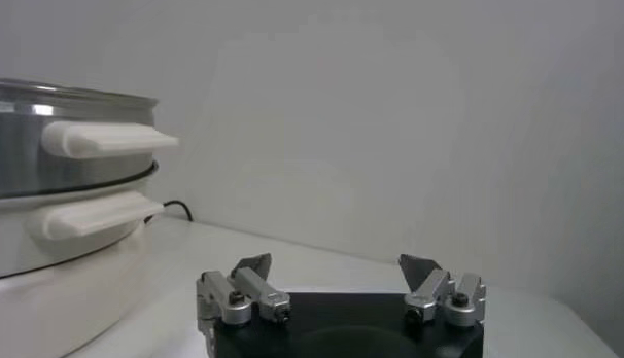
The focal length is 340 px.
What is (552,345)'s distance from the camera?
381mm

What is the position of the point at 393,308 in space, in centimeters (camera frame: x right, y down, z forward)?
(3.8, 6.0, 15.6)

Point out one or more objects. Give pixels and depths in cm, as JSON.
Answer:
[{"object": "steamer", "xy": [48, 145], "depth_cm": 22.8}]

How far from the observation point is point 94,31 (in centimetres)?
65.4

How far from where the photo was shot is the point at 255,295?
15.6 centimetres

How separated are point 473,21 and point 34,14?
0.820 m

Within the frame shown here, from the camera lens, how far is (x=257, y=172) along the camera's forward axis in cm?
59.5

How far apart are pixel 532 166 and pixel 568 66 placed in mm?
140

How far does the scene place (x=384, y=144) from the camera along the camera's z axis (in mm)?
527

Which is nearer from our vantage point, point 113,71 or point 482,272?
point 482,272

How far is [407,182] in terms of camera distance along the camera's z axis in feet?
1.724

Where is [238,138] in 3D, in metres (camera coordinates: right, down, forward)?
(-0.129, -0.071, 0.596)

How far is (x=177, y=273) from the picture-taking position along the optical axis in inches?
17.74

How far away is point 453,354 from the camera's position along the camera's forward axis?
12.4 centimetres

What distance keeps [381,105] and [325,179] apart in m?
0.148

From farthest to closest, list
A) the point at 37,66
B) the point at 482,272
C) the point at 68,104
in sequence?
the point at 37,66 → the point at 482,272 → the point at 68,104

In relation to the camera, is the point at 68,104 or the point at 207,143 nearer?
the point at 68,104
